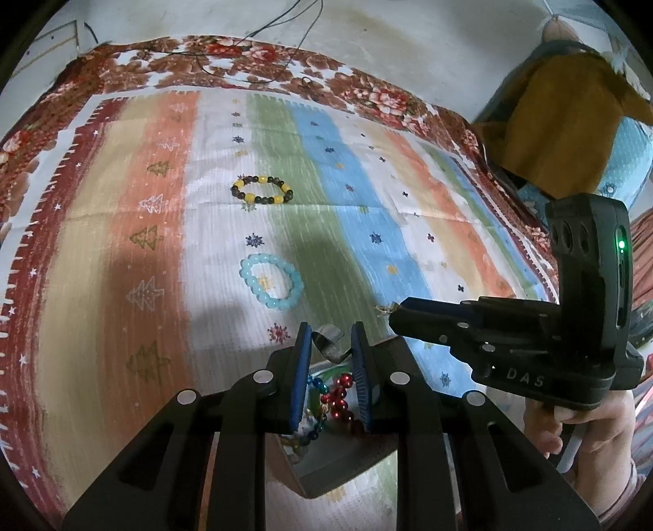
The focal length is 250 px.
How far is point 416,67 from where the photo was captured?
0.862 m

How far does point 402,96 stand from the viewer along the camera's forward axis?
85.0cm

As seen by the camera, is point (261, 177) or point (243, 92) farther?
point (243, 92)

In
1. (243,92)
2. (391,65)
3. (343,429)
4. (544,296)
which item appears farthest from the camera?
(391,65)

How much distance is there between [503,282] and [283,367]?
0.615 m

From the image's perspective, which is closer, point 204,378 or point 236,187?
point 204,378

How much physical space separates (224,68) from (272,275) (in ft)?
2.336

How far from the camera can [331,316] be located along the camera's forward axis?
0.283 metres

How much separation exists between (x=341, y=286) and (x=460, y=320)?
0.188 metres

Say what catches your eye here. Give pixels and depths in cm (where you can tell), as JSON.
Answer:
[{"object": "tray", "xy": [347, 470]}, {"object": "striped bedspread", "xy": [123, 245], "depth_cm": 20.7}, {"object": "yellow-and-dark bracelet", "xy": [261, 190]}, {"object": "bent silver ring", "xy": [329, 342]}, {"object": "pale blue bracelet", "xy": [272, 282]}]

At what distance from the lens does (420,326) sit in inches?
5.60

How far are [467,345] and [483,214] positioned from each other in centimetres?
77.8

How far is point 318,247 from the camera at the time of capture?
330 millimetres

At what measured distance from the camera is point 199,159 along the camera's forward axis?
0.323 m

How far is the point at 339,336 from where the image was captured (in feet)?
0.412

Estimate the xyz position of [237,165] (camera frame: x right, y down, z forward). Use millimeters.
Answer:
(-145, -162, 348)

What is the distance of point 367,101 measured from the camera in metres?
0.797

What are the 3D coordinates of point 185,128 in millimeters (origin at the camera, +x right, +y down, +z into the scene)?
(-265, -257, 346)
